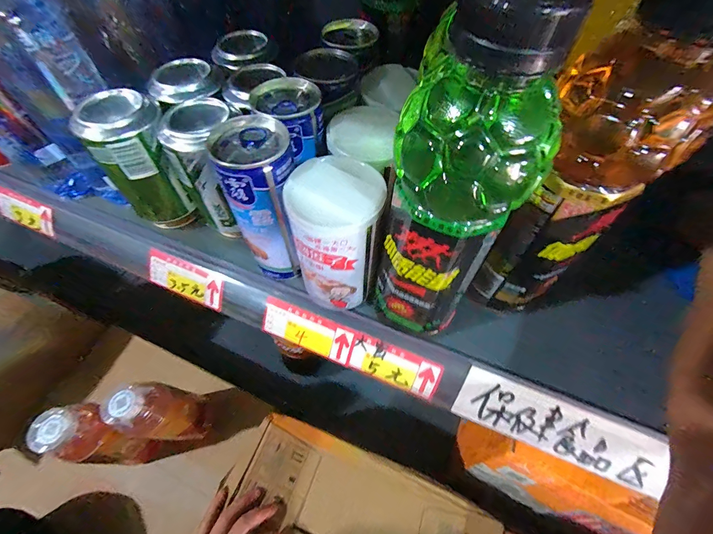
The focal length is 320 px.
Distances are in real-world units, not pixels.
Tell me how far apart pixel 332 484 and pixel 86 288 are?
0.510 metres

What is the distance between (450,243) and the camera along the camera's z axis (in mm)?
163

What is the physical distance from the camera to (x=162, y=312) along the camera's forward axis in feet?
2.083

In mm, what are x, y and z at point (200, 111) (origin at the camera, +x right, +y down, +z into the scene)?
(-118, -118, 244)

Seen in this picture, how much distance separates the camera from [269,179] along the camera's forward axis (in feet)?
0.661

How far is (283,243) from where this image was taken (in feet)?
0.844

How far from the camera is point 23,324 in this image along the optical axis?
1.624ft

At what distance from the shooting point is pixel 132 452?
17.32 inches

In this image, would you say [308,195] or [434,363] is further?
[434,363]

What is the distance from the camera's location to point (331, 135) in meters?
0.236

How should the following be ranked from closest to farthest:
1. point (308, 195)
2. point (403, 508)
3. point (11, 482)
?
point (308, 195) → point (403, 508) → point (11, 482)

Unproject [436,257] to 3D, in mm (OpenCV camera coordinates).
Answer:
(43, -5, 173)

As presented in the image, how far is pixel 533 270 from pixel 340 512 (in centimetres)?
39.5

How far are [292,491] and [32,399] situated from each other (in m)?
0.437

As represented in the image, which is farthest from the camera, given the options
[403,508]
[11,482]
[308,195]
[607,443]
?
[11,482]

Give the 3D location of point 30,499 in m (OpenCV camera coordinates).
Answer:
(-0.512, 0.366, 0.509)

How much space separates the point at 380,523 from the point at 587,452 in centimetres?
29.4

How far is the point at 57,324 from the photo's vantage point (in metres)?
0.524

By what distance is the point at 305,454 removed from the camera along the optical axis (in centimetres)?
44.3

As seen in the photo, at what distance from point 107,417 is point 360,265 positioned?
1.187ft

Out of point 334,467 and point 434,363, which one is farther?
point 334,467

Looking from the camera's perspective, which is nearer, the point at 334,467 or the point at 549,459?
the point at 549,459

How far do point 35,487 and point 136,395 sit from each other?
1.162ft
